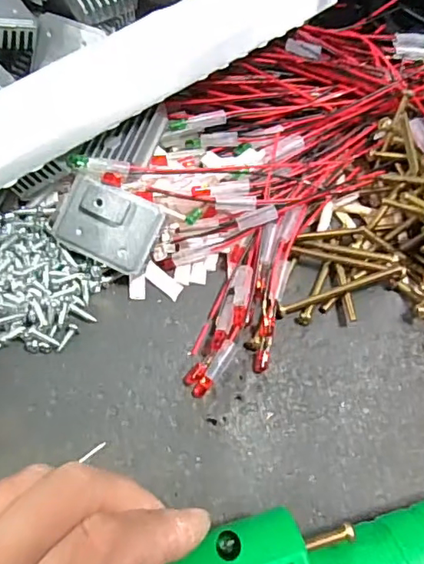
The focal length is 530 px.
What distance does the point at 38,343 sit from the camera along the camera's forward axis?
0.226 m

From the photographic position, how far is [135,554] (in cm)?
14.6

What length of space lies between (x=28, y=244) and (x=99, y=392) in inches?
2.97

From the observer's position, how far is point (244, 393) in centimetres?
22.8

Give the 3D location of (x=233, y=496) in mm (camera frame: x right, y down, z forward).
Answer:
(8, 84, 212)

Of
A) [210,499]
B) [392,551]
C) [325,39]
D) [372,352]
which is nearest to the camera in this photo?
[392,551]

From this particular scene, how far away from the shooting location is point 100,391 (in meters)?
0.227

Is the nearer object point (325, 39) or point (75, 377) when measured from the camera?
point (75, 377)

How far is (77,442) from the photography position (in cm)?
21.9

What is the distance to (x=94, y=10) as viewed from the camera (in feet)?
0.839

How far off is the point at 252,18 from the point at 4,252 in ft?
0.537

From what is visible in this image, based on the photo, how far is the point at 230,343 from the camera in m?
0.229

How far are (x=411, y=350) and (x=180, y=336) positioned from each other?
101 mm

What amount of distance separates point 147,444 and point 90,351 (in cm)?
4.7

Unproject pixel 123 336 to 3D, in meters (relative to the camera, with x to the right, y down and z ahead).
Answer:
(-0.039, 0.024, 0.236)

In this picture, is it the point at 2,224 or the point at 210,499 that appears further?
the point at 2,224

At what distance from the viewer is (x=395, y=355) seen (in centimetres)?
23.3

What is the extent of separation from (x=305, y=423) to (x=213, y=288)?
0.071 m

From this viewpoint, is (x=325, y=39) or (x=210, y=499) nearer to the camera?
(x=210, y=499)

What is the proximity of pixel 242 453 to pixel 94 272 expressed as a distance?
101 millimetres

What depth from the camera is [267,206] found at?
23.9cm

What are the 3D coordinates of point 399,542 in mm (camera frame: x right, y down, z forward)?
(58, 81, 170)

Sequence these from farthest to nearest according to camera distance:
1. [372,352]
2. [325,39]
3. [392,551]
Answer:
[325,39]
[372,352]
[392,551]
